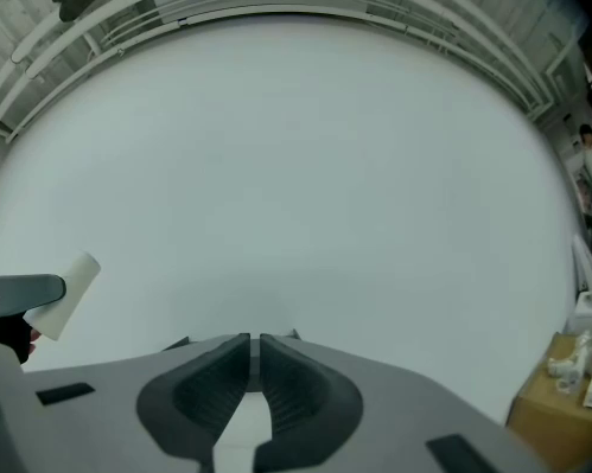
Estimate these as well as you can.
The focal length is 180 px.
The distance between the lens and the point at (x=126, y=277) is 9.1 in.
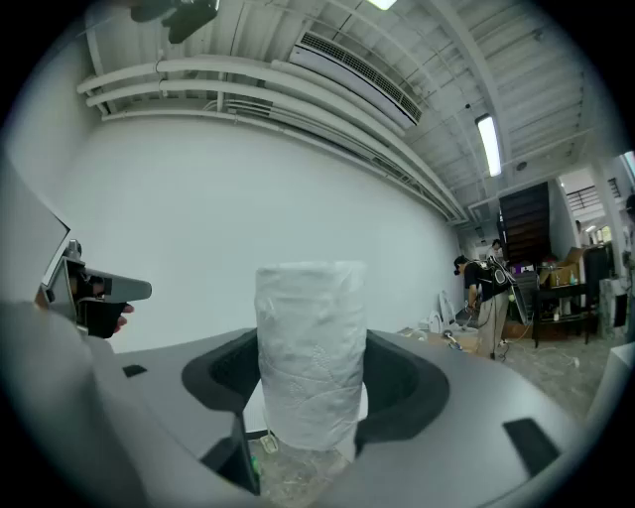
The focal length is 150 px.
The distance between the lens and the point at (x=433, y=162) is 67.3 in.
